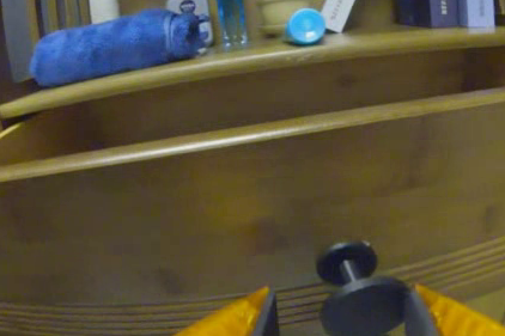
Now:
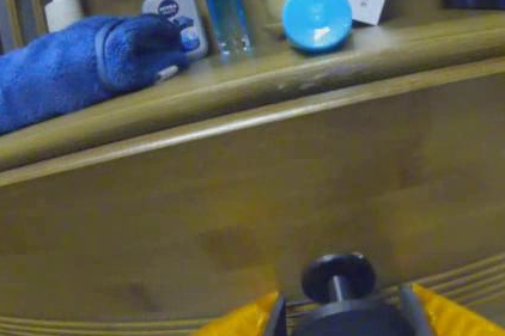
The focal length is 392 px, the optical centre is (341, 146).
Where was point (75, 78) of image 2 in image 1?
[149, 47]
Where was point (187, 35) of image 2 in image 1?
[202, 28]
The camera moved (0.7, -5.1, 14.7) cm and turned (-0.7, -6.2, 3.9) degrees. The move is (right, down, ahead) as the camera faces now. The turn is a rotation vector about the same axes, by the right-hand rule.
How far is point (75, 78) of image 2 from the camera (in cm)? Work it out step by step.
Same point in image 1: (149, 47)
Lens distortion: too large to triangulate
Depth ≈ 18.7 cm
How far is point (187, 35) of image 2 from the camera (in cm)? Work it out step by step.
Same point in image 1: (202, 28)
Lens distortion: too large to triangulate
Depth ≈ 39.0 cm
